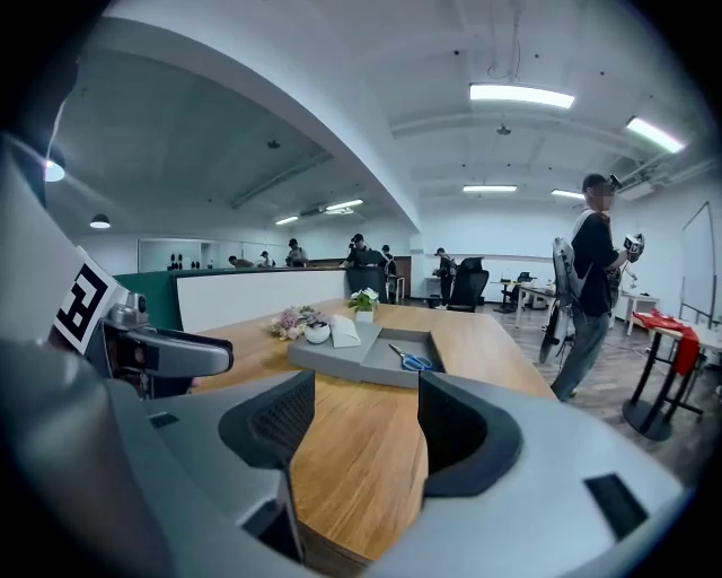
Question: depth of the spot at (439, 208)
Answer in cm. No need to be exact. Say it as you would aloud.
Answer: Four hundred forty-four centimetres.

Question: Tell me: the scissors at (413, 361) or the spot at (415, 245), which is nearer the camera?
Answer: The scissors at (413, 361).

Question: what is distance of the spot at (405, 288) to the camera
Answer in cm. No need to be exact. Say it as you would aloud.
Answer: Five hundred sixteen centimetres.

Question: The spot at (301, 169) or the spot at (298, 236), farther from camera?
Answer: The spot at (298, 236).

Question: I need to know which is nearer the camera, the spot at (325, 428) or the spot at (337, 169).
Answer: The spot at (325, 428).

